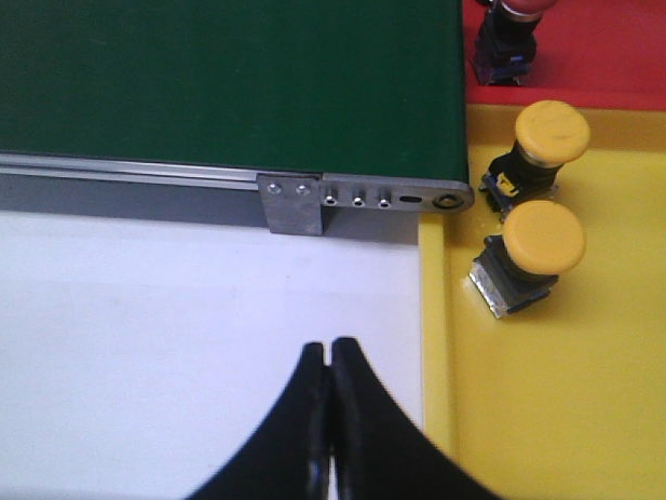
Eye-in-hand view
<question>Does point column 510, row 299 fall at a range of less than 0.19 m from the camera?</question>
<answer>no</answer>
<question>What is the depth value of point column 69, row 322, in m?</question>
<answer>It's about 0.314 m away.</answer>
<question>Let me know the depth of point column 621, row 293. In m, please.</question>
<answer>Approximately 0.319 m.</answer>
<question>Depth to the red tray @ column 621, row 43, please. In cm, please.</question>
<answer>It's 39.7 cm away.</answer>
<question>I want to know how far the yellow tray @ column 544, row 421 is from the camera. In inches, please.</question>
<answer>Maybe 11.5 in.</answer>
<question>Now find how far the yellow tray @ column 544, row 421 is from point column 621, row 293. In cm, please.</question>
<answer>They're about 9.2 cm apart.</answer>
